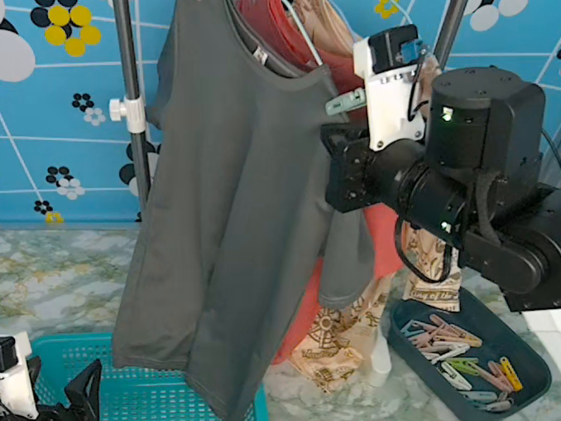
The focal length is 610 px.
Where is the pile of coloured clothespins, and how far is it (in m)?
(442, 345), 1.029 m
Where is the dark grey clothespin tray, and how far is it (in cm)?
(448, 352), 102.1 cm
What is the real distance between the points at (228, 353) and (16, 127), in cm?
56.6
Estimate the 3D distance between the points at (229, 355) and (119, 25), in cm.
47.1
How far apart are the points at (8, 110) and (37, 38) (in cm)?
15.7
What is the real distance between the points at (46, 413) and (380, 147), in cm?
41.3
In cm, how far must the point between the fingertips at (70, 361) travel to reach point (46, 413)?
10.8
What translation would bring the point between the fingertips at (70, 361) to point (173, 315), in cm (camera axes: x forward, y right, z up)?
19.5, 11.7, 4.5
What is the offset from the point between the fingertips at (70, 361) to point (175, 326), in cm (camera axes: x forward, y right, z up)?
21.2, 11.9, 2.6
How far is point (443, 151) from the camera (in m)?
0.420
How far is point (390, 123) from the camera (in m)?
0.506
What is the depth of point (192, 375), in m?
0.959
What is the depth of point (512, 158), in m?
0.396
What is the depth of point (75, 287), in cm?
114.1
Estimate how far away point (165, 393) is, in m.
0.994
